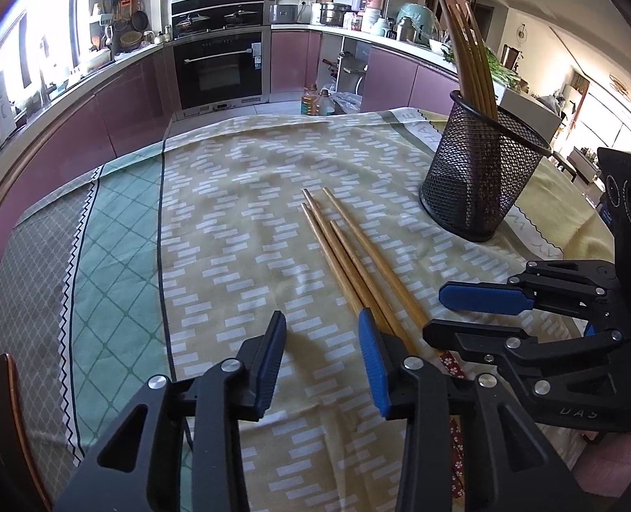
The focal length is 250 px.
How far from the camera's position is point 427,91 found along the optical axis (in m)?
0.767

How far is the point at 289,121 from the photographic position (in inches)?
9.90

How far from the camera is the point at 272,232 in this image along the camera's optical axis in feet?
0.545

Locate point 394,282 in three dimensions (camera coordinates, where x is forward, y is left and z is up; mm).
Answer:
(147, -47, -16)

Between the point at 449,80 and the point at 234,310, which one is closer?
the point at 234,310

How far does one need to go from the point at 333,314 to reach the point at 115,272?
5.91 inches

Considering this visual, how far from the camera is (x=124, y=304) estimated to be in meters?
0.124

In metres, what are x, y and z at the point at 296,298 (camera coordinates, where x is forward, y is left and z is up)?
(0.139, 0.011, -0.024)

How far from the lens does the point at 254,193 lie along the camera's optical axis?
0.612 ft

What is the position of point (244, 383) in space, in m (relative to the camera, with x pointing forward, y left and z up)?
(0.071, 0.023, -0.040)

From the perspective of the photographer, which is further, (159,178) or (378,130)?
(378,130)

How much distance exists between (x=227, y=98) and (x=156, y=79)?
729 mm

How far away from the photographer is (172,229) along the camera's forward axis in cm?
16.1

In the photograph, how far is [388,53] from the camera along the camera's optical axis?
875 mm

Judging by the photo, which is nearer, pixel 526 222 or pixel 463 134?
pixel 463 134

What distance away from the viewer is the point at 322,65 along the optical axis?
63.13 inches

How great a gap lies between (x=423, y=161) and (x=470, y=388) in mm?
235

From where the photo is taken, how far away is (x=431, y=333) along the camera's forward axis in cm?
11.7

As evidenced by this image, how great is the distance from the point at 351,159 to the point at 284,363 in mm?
188

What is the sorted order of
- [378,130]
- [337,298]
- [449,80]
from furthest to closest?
[449,80] → [378,130] → [337,298]

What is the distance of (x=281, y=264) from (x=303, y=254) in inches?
0.62

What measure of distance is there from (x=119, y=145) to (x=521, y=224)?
4.155 feet

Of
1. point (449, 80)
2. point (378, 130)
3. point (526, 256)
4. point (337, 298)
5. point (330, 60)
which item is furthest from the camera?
point (330, 60)
